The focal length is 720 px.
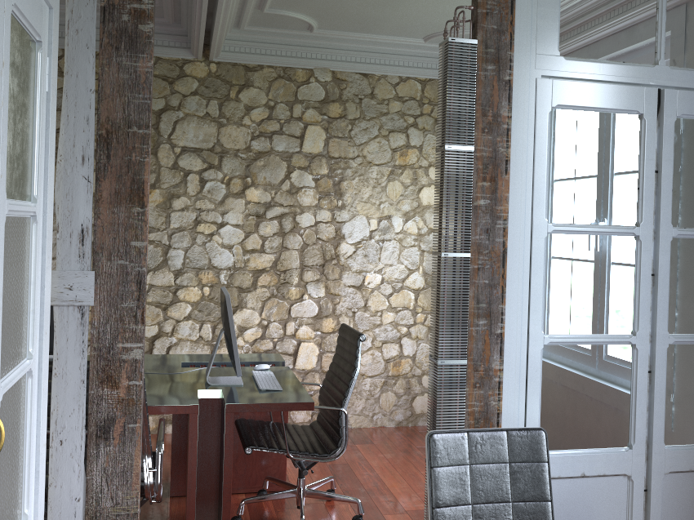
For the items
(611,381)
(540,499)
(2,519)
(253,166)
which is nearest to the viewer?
(2,519)

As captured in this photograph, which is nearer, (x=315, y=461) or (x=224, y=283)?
(x=315, y=461)

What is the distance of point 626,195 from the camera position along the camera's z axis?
2854 millimetres

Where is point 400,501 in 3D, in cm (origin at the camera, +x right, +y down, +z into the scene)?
(31, 139, 423)

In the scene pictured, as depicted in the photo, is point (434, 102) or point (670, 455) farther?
point (434, 102)

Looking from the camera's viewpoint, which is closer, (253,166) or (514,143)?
(514,143)

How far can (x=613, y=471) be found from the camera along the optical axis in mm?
2885

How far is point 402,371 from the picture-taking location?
19.0 feet

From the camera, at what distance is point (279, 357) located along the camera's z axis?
4.62 meters

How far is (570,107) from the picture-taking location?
2.78 m

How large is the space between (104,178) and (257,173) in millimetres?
2991

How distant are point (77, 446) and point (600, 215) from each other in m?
2.11

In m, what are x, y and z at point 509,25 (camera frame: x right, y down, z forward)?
(0.61, -0.88, 2.69)

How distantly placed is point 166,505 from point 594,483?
92.4 inches

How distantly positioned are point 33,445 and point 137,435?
50cm

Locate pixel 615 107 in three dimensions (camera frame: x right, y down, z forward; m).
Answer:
(1.05, -0.60, 2.81)

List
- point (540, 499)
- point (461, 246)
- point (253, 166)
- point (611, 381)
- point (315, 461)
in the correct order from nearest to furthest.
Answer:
1. point (540, 499)
2. point (461, 246)
3. point (611, 381)
4. point (315, 461)
5. point (253, 166)

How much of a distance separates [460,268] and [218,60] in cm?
336

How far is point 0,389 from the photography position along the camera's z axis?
5.49 feet

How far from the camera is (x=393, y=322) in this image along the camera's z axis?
576 cm

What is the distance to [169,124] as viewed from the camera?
17.4 feet

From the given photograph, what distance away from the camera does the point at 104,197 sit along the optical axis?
2.49m

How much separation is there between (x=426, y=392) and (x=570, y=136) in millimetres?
3432
